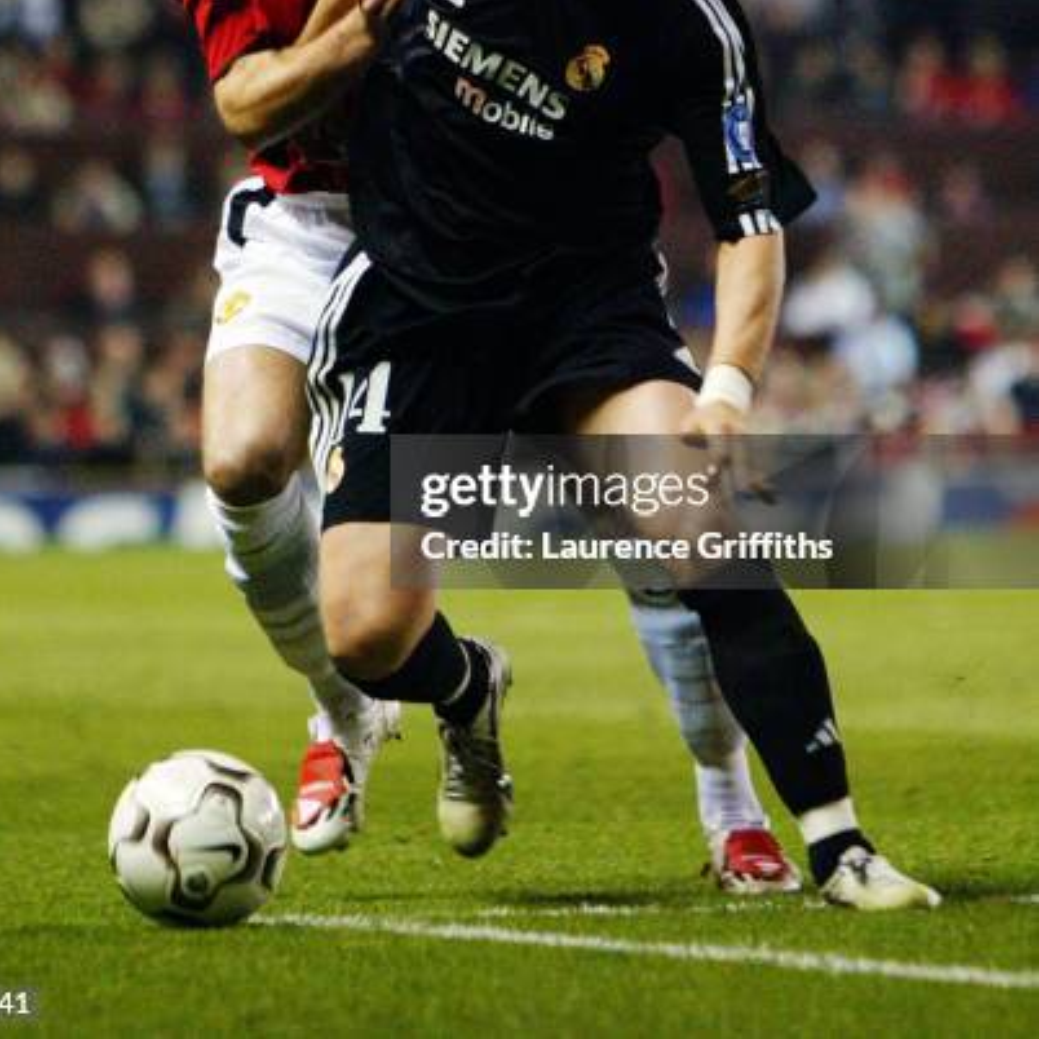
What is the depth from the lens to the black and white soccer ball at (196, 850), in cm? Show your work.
Edges: (106, 838), (287, 838)
Real size parallel to the image plane ≈ 29.4 cm
Apparent size = 287 - 106 = 181 px
Focal length ≈ 6400 px
Distance from the camera = focal length · real size / apparent size = 6400 · 29.4 / 181 = 1039.6 cm
